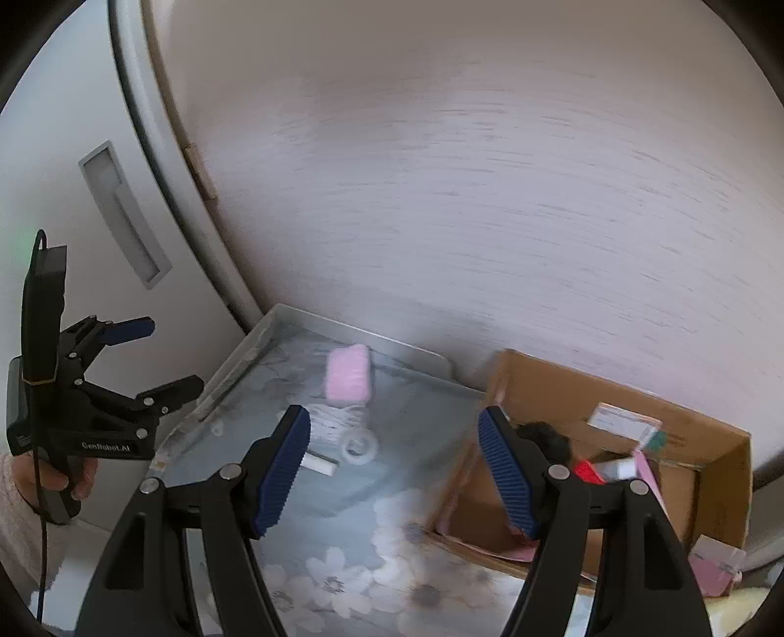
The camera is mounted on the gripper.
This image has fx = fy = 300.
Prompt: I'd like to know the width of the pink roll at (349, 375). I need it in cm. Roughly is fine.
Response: about 5 cm

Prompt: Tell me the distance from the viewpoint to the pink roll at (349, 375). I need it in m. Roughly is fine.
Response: about 0.33 m

